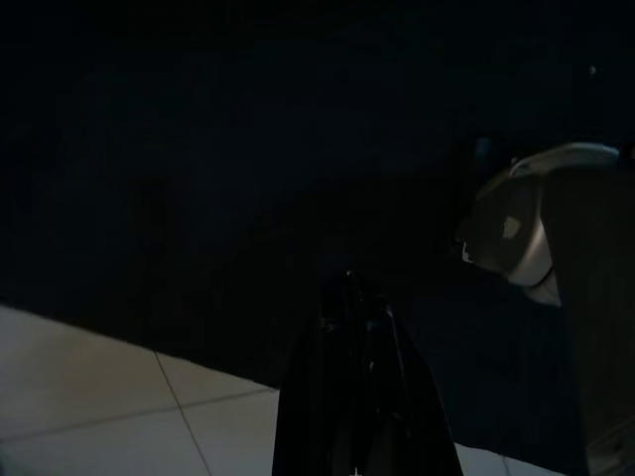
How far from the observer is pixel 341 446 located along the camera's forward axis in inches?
2.55

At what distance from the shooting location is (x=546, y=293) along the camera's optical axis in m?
0.22

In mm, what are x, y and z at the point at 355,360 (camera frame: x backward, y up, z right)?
(-73, -22, 7)

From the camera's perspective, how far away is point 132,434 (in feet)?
2.64

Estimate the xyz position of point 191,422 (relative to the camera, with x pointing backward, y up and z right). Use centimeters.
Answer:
(-76.8, -36.0, -24.9)

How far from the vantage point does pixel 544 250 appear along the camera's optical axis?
0.676 feet

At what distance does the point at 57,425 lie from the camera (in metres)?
0.82

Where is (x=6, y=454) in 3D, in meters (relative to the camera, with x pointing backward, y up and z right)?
(-0.827, -0.456, -0.661)

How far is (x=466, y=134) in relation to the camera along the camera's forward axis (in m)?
0.54

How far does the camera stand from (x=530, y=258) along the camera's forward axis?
213 mm

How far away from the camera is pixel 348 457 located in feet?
0.21

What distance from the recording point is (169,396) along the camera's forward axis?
0.76 meters
